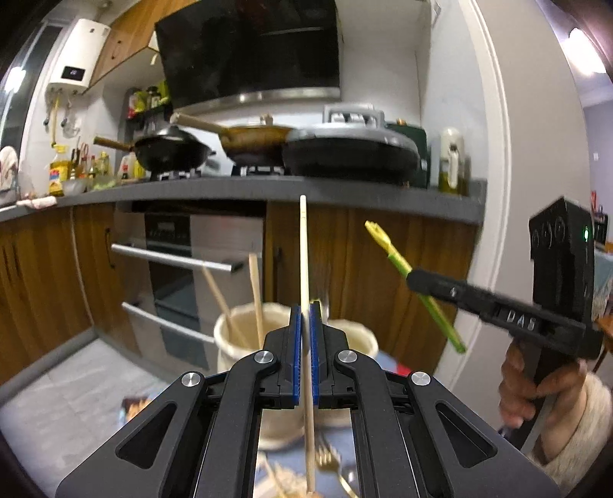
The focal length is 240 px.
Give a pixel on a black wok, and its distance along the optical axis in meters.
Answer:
(168, 151), 0.746 meters

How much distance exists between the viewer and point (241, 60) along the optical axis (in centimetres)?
75.0

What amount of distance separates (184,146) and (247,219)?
57.5 cm

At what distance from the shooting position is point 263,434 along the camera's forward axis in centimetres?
19.4

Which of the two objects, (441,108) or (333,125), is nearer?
(333,125)

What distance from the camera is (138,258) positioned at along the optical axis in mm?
596

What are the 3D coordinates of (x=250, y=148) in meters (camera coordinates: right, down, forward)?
(-0.166, -0.309, 0.636)

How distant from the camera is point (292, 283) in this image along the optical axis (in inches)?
19.58

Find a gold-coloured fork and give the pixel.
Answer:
[329,460]

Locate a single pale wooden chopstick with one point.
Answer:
(304, 245)

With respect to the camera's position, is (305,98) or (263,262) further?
(305,98)

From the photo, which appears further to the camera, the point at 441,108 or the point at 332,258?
the point at 441,108

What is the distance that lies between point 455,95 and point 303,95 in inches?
25.50

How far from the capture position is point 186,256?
54.5 cm

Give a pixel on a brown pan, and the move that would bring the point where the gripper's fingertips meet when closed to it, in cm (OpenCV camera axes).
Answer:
[252, 139], offset (-15.7, -36.3, 48.6)

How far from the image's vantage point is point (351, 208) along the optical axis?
0.433 meters

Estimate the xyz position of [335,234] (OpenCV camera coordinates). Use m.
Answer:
(0.054, -0.036, 0.452)

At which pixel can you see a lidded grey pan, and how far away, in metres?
(348, 149), 0.357 metres

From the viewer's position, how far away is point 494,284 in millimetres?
298

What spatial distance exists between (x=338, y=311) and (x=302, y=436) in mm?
296

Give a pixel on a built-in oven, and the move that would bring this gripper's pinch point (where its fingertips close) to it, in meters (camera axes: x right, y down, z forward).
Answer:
[176, 276], offset (-0.353, 0.028, 0.440)

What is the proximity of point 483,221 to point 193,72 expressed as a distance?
4.195 ft

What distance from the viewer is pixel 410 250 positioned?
42.5 cm
